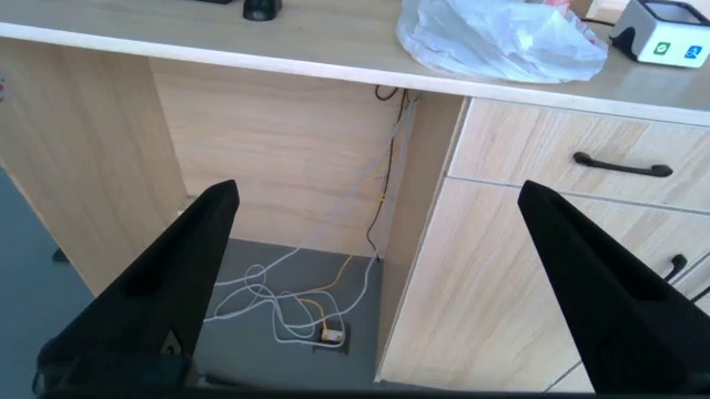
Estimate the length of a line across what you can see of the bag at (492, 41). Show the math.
Physical span: about 22.3 cm
Opposite edges: (401, 41), (602, 41)
Apparent span = 602 - 401 = 201 px
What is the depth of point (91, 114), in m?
0.785
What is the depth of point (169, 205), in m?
1.137
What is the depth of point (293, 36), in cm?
50.1
